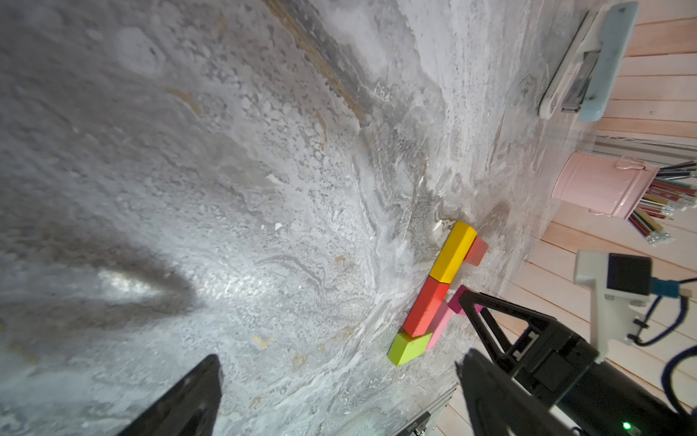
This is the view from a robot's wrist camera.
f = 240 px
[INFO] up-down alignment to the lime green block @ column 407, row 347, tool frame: 13.4 centimetres down.
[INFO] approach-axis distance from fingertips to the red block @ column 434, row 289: 12.9 centimetres.
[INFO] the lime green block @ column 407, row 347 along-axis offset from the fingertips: 10.9 centimetres.
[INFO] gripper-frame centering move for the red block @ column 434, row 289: 9.3 centimetres to the right and 7.9 centimetres down.
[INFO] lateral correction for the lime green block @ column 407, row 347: Right.
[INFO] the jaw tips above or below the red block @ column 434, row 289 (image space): Below.
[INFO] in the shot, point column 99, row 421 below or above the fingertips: Below.
